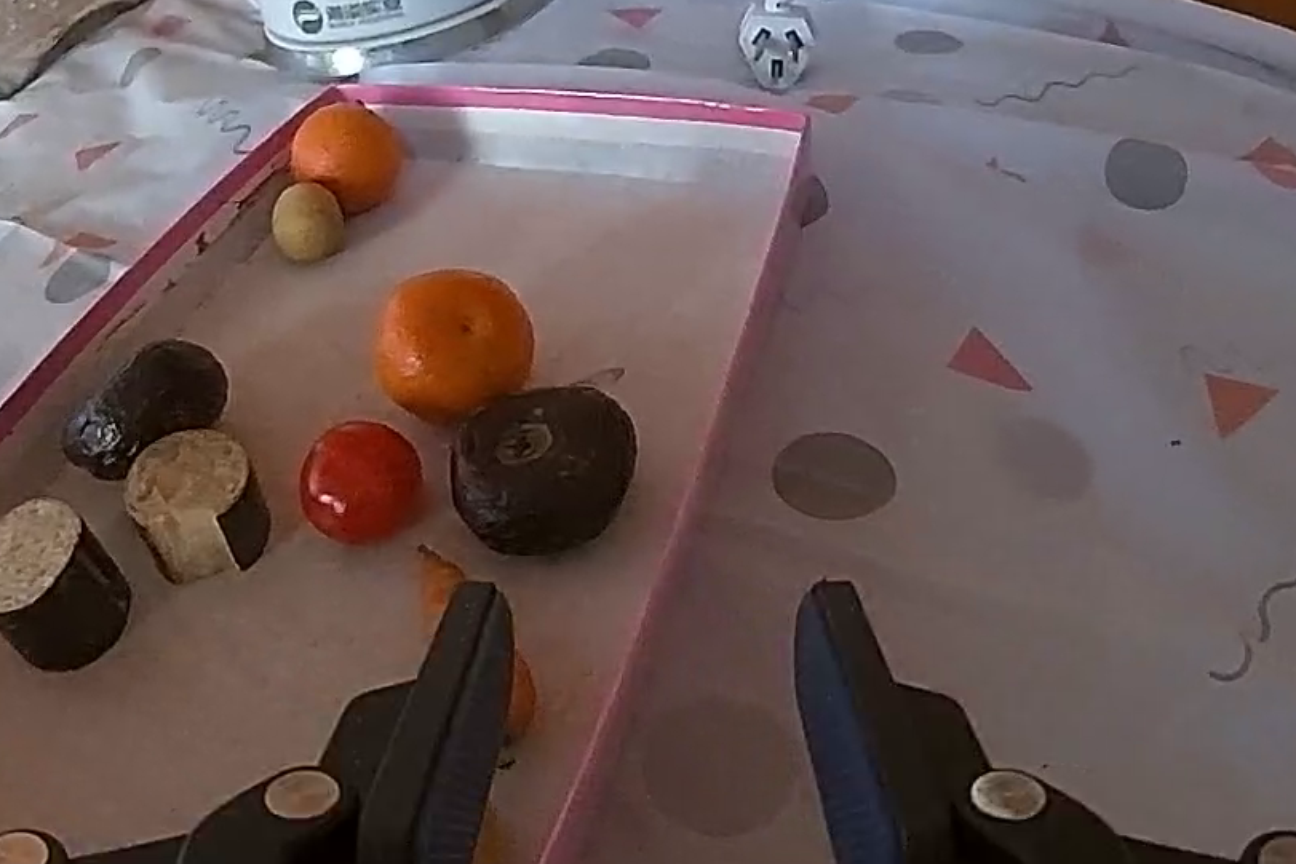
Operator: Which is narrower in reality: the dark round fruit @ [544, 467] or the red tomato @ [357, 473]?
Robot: the red tomato
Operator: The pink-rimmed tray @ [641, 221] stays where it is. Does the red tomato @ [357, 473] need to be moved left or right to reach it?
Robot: right
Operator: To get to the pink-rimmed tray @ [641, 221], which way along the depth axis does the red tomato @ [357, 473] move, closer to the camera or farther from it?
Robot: farther
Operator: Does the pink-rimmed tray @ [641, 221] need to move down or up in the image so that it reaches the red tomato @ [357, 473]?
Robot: down
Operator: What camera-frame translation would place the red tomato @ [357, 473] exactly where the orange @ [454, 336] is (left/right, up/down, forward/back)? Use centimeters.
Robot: right 1.9 cm / up 3.1 cm / forward 1.9 cm
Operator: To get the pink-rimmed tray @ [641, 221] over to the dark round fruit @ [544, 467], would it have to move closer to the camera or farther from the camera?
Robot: closer
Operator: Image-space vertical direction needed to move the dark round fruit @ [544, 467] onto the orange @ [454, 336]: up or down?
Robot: up
